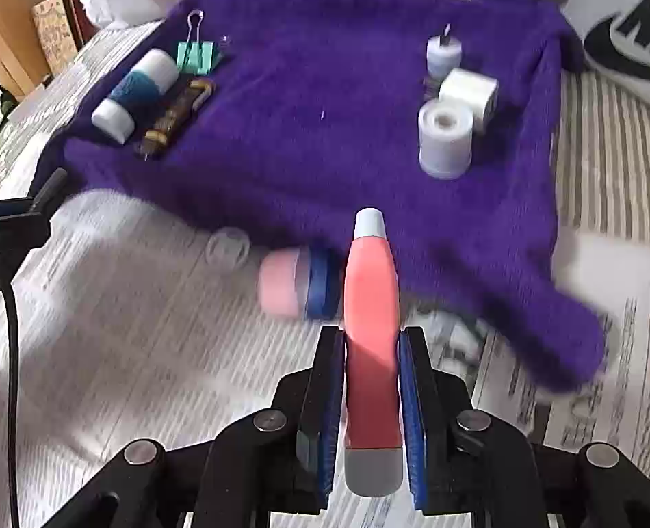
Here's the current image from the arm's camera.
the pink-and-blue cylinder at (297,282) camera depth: 190 millimeters
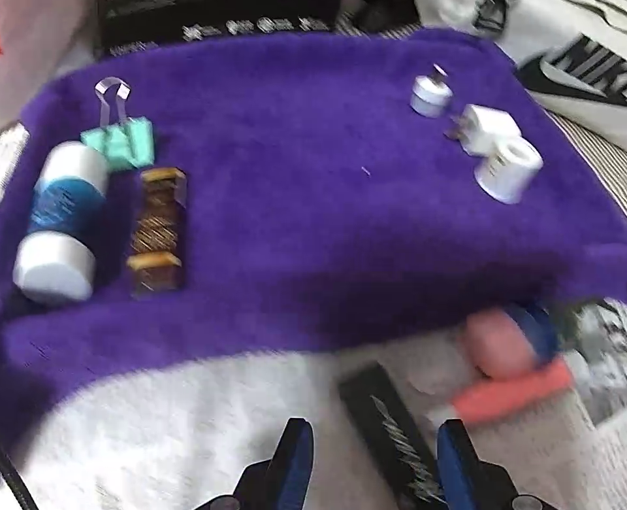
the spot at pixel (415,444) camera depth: 131 millimeters
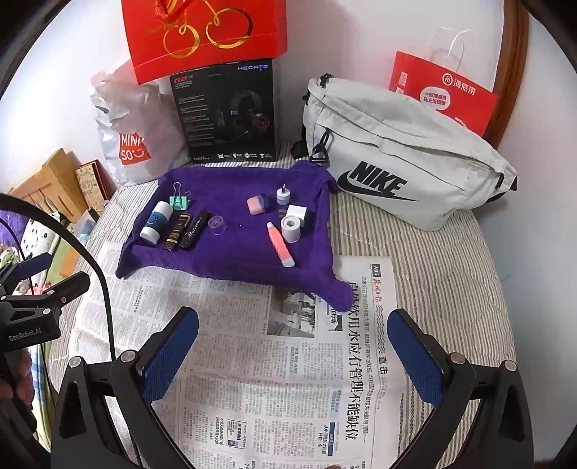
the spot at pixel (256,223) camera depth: 362 millimeters
